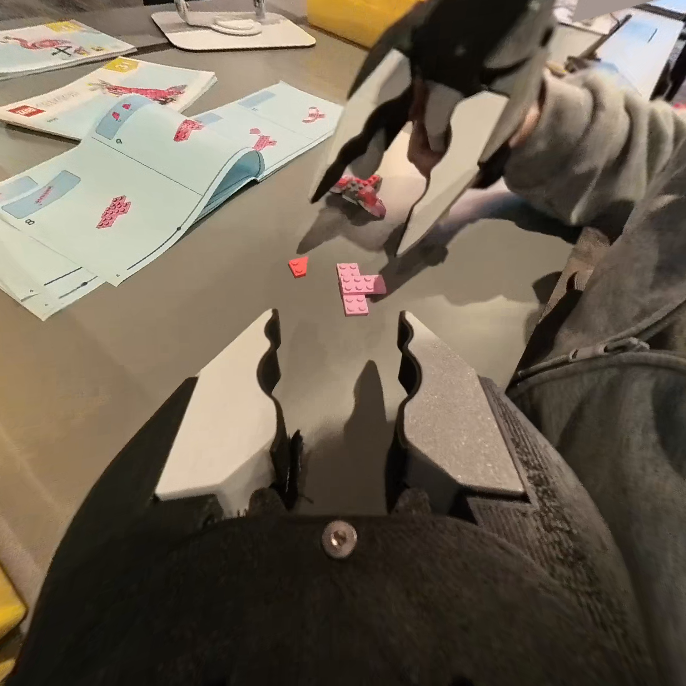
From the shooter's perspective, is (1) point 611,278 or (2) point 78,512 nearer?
(2) point 78,512

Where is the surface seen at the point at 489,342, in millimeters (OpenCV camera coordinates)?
(105, -1, 206)

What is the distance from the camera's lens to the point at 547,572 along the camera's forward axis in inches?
1.94

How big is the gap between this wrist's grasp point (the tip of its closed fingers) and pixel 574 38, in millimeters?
1171

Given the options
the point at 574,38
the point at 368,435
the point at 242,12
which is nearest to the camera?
the point at 368,435

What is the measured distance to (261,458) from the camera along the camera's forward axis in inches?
2.67

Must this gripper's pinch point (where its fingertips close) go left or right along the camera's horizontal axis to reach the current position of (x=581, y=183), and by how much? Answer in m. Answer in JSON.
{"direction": "right", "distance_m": 0.190}

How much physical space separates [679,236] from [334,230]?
0.21 meters

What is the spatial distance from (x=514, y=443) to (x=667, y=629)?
0.345 ft

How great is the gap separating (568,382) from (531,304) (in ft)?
0.27

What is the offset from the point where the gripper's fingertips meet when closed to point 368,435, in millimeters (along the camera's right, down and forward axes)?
(14, 67, 10)

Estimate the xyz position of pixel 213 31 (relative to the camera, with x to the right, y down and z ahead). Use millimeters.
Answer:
(-201, -484, 447)

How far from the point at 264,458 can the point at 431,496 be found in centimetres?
4.0

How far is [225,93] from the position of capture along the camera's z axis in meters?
0.35

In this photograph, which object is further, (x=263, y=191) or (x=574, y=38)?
(x=574, y=38)

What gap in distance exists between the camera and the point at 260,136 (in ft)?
1.01

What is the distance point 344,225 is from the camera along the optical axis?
0.25 meters

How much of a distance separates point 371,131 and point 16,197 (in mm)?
273

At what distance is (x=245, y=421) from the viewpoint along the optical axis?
76mm

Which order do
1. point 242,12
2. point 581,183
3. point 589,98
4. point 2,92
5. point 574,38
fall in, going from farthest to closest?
1. point 574,38
2. point 242,12
3. point 2,92
4. point 581,183
5. point 589,98

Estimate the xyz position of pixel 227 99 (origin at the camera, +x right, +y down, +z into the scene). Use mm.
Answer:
(-139, -294, 347)

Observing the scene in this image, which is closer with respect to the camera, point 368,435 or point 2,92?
point 368,435

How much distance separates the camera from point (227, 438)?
0.07 metres

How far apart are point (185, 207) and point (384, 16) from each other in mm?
508

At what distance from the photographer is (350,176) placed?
0.27m

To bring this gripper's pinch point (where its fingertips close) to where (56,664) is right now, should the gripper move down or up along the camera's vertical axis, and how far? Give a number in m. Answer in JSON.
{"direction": "down", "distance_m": 0.060}

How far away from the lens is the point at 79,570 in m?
0.05
